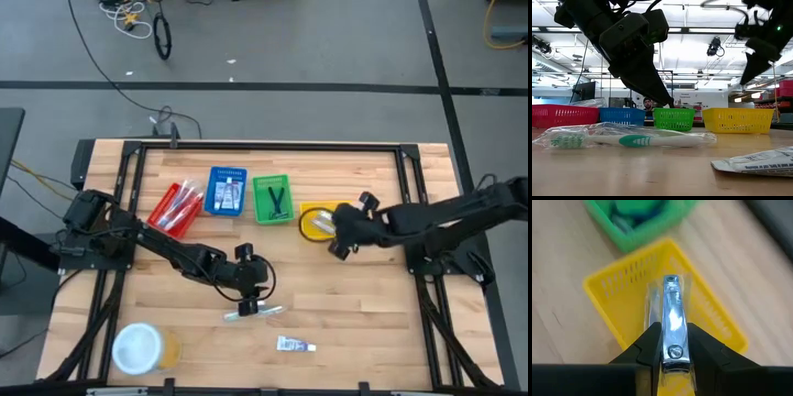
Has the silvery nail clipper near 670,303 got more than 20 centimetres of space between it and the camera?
no

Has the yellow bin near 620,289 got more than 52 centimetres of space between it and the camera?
no

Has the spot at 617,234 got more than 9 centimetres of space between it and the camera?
yes

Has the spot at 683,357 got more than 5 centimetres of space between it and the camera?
yes

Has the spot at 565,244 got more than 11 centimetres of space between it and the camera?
yes

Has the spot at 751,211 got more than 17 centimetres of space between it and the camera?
yes

